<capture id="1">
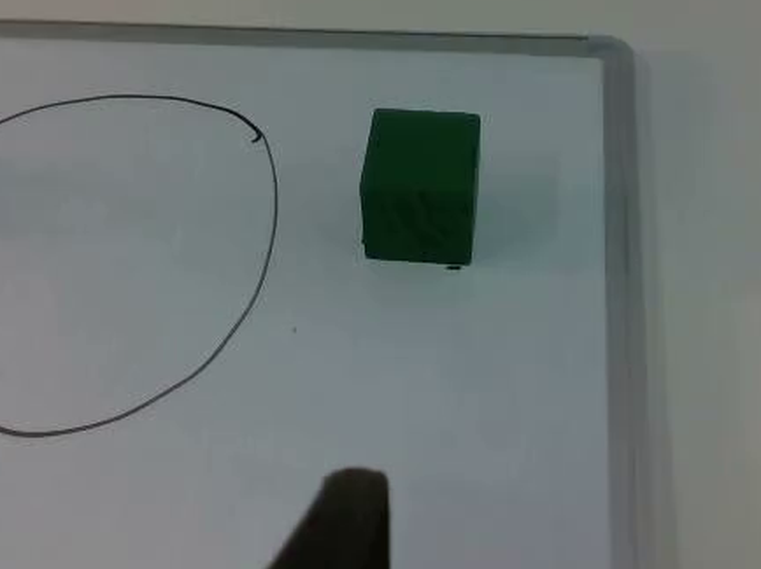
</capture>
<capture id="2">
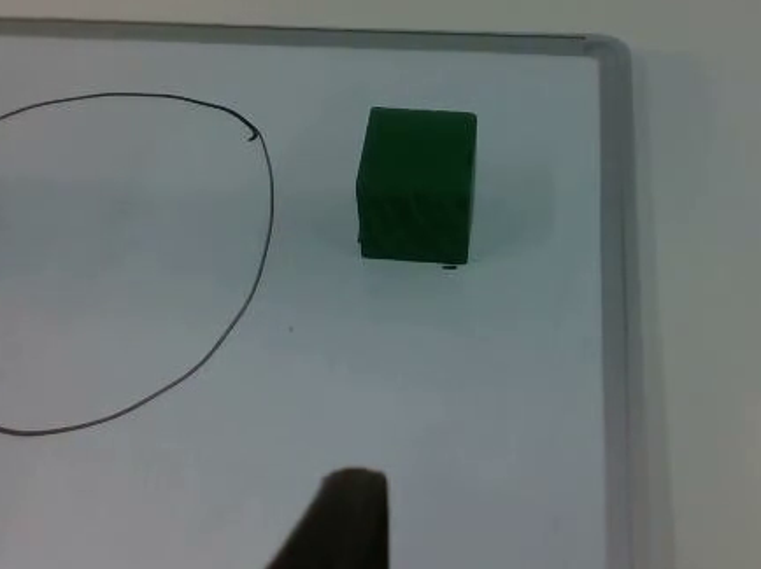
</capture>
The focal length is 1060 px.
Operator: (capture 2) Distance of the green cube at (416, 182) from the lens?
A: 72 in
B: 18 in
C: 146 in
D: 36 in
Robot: B: 18 in
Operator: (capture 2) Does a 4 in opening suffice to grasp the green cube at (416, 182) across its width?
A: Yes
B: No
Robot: A: Yes
